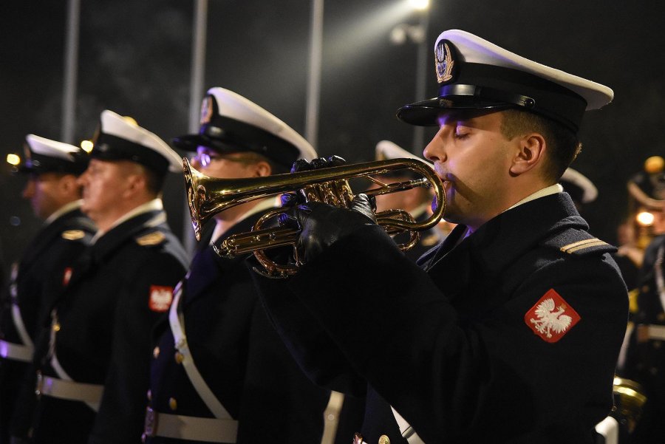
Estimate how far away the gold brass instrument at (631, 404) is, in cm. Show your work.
Edge pixels: (630, 379), (627, 432)
Real size ~ 19.7 cm
Size in pixels = sqrt((630 - 627)**2 + (432 - 379)**2) = 53 px
Focal length ~ 700 px
Distance from the camera = focal length * real size / size in pixels = 700 * 19.7 / 53 = 260.2 cm
